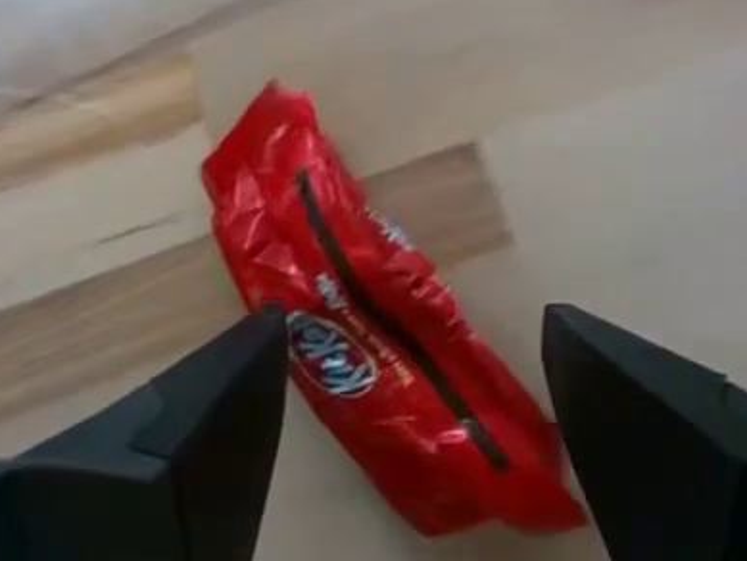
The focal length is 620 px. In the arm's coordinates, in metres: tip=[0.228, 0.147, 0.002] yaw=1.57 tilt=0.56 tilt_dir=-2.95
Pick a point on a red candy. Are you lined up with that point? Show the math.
Red candy: at (375, 352)
Going straight down, the gripper lands at: (418, 329)
Error right in the image ≈ -0.008 m
Error up in the image ≈ -0.003 m
Image right, in the arm's axes = (cos(yaw), sin(yaw)) = (cos(1.57), sin(1.57)) = (0.001, 1.000)
Image up, in the arm's axes = (-sin(yaw), cos(yaw)) = (-1.000, 0.001)
Move = error right · image right + error up · image up = -0.008 · (0.001, 1.000) + (-0.003) · (-1.000, 0.001) = (0.003, -0.008) m
Target = tip + move = (0.228, 0.147) + (0.003, -0.008) = (0.231, 0.139) m
Length of the move = √(0.003² + (-0.008)²) = 0.009 m
Lined up (within 0.02 m)? 0.009 < 0.02, so yes
